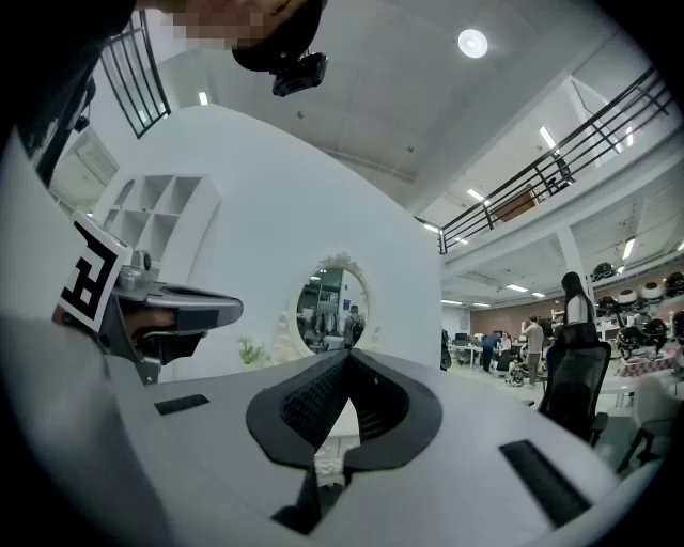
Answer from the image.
* **measured depth of the surface at [463, 258] (mm):** 2889
* **the surface at [419, 177] camera range (mm):** 4447
* **the surface at [321, 334] depth from viewpoint (mm):** 924
* **deeper object, the surface at [277, 245] vs the surface at [267, 364]:** surface at [277, 245]
* **further back: the surface at [236, 157] or the surface at [223, 358]:** surface at [236, 157]
* **Euclidean the surface at [463, 258]–the surface at [236, 157] (mm):** 3873
